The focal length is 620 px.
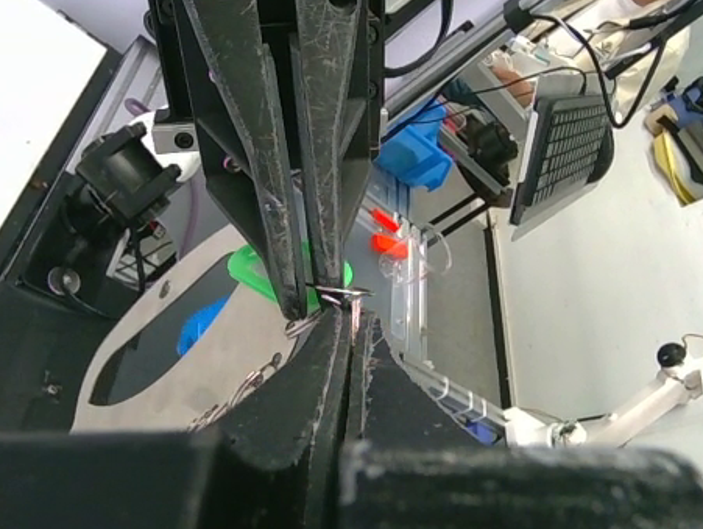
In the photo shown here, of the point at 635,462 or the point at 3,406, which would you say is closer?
the point at 635,462

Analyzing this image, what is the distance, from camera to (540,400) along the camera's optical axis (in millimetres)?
2523

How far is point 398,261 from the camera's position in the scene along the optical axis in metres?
1.03

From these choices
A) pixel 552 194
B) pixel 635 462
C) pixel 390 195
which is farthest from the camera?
pixel 390 195

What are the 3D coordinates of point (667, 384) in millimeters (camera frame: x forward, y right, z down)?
(1007, 532, 202)

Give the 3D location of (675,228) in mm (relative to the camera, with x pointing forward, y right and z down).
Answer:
(2393, 1302, -144)

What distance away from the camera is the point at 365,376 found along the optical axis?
9.9 centimetres

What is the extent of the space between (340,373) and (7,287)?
22.05 inches

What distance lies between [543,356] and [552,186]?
6.616 ft

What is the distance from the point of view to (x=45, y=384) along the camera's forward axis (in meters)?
0.56

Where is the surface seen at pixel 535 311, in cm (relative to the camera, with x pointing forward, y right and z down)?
(272.7, 82.7, 20.9)

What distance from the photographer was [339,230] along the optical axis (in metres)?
0.15

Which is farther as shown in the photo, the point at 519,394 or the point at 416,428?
the point at 519,394

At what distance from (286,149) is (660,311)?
8.105 ft

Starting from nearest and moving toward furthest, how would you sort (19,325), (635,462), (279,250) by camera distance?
(635,462) < (279,250) < (19,325)

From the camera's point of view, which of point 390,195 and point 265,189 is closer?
point 265,189

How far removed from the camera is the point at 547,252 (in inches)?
110.55

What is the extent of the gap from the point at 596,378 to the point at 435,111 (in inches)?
63.33

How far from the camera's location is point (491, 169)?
4.975 ft

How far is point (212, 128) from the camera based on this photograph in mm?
180

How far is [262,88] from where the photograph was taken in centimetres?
15.1

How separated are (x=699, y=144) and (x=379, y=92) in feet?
8.86

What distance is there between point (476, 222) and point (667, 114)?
103.7 centimetres
